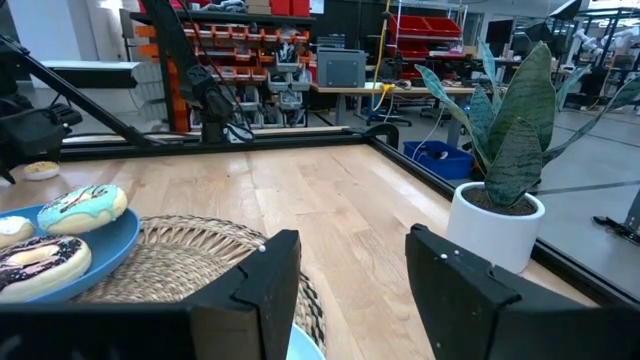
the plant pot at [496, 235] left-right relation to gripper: right
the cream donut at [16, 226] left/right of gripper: left
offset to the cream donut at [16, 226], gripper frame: 12.5 inches to the left, then 3.9 inches down, then 7.5 inches forward
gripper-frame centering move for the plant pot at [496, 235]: 6.8 inches to the right, then 4.6 inches down
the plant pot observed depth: 13.6 inches
